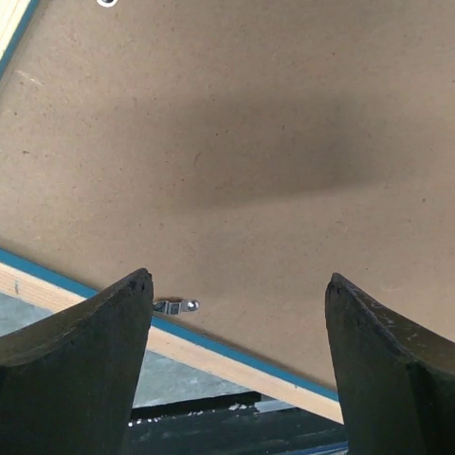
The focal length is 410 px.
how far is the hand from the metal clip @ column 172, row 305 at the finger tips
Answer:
I estimate 7.7 cm.
